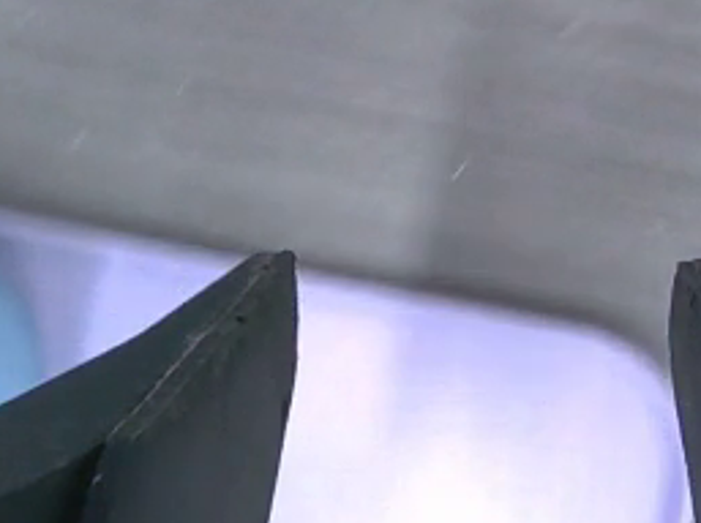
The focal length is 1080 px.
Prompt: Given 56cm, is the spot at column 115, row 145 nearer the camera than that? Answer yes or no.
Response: Yes

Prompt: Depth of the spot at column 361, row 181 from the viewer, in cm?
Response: Around 28.8cm

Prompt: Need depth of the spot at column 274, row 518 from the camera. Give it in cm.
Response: Around 29.6cm

